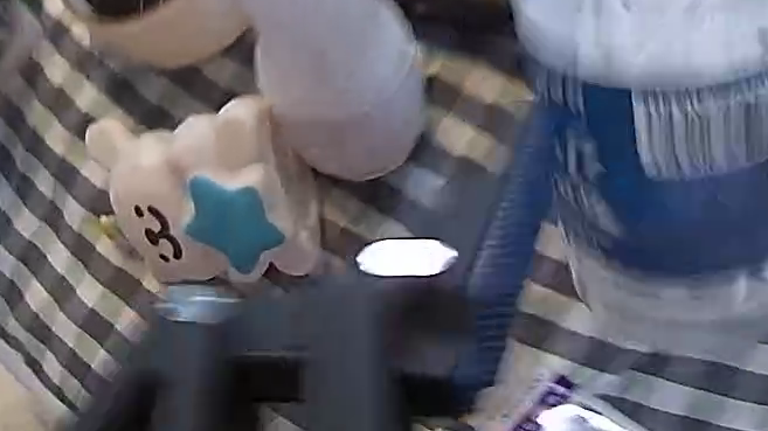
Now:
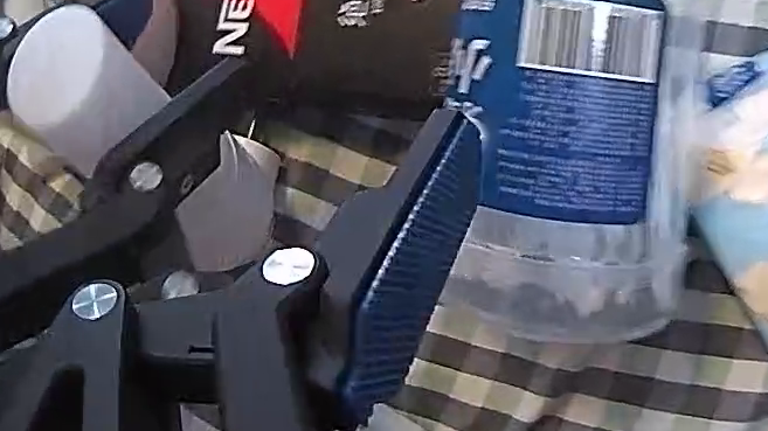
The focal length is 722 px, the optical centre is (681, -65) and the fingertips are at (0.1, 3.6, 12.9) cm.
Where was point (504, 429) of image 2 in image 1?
[615, 361]
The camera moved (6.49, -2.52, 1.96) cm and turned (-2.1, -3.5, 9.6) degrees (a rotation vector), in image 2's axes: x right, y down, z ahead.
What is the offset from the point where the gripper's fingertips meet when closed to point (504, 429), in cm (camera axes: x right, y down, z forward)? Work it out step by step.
Match in image 1: (615, 361)
Lens distortion: too large to triangulate
Estimated depth: about 16.8 cm
Right of the camera: about -5.1 cm
Down from the camera: about 14.3 cm
Offset = (right, down, depth) - fingertips = (-5.1, 14.3, 16.8) - (0.1, 3.6, 12.9) = (-5.2, 10.7, 3.9) cm
Would the fingertips close on that exact spot? no
